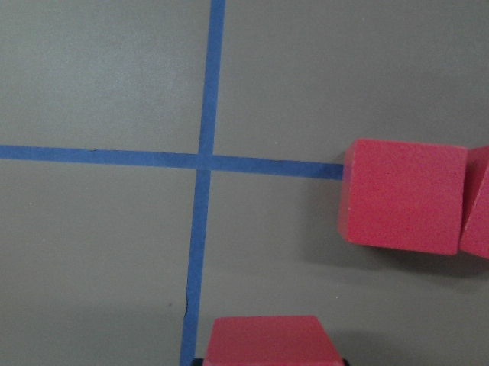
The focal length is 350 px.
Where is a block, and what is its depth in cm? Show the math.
Pixel: (401, 202)
Opposite edges: (397, 248), (408, 142)
Size in the image = sqrt((408 - 397)**2 + (248 - 142)**2) = 107 px
True size ~ 5.0 cm
Distance = focal length * true size / size in the image = 350 * 5.0 / 107 = 16.4 cm
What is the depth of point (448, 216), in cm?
16.3
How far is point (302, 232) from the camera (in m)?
0.223
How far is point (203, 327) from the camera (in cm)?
23.3
